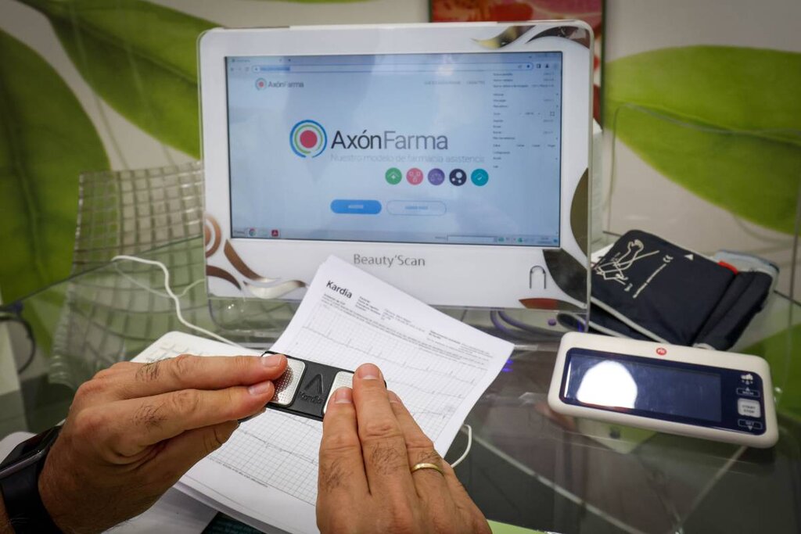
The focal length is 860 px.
Using depth, how far is the white monitor frame @ x=442, y=261 from the blood pressure monitor @ x=665, y=388? (Unit: centimetres) 23.8 cm
Camera-to-ecg graph paper @ x=349, y=348 range? (Unit: centimetres) 79.1 cm
Can you measure the black blood pressure cuff @ x=673, y=295 to the ecg graph paper @ x=349, y=348? (Unit: centimetres) 32.8 cm
Is pixel x=370, y=40 in excess of 180 cm from the lens? nope
Estimate the distance between the camera and the computer monitor @ x=398, y=159. (Unit: centimetres) 82.4 cm
am i right that the blood pressure monitor @ x=665, y=388 is further from camera than the black blood pressure cuff nope
How far does the white monitor frame lie from the point of view of this shot? (Unit: centimetres) 83.7 cm
